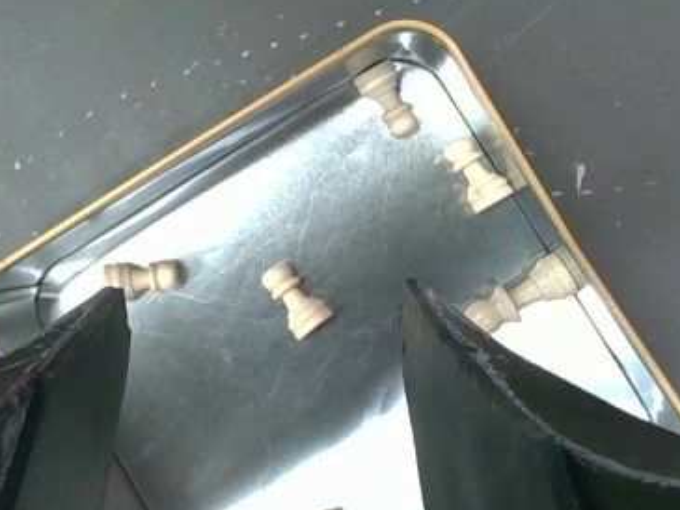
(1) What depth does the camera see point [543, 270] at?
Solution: about 10.4 inches
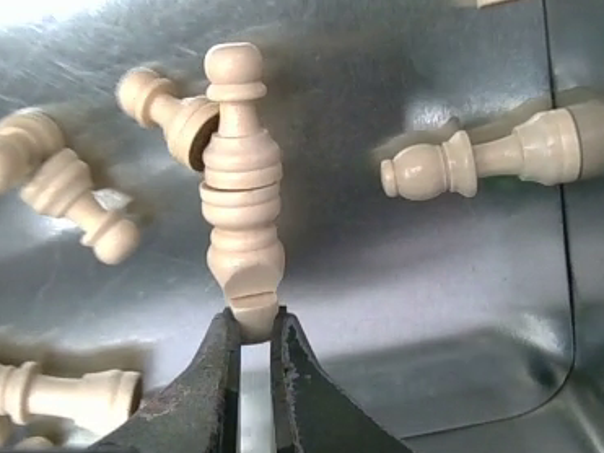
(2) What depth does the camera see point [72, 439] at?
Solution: about 7.1 inches
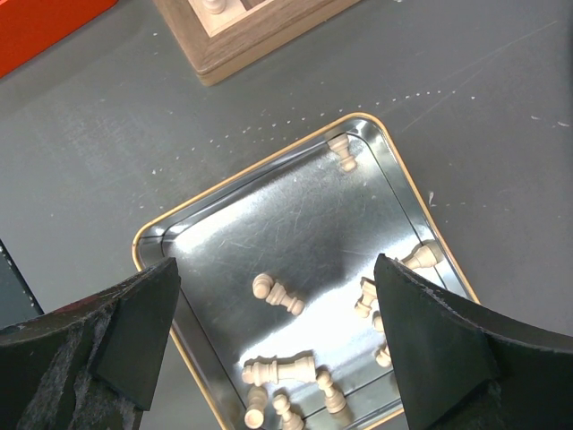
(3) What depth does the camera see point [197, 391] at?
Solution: about 10.8 inches
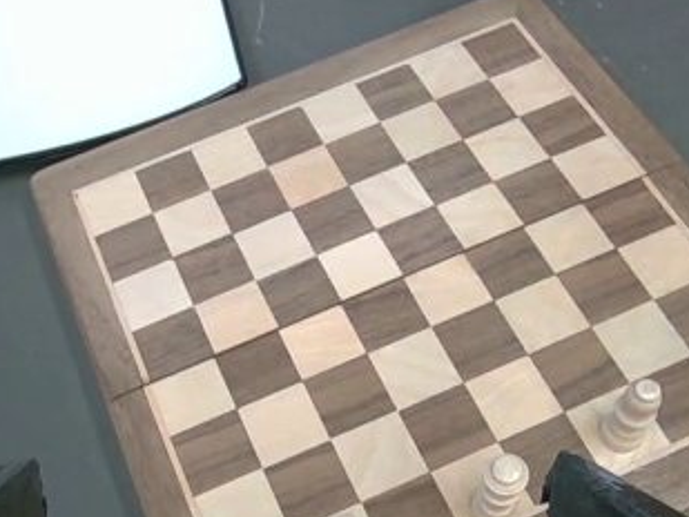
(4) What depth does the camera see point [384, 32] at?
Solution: about 20.6 inches
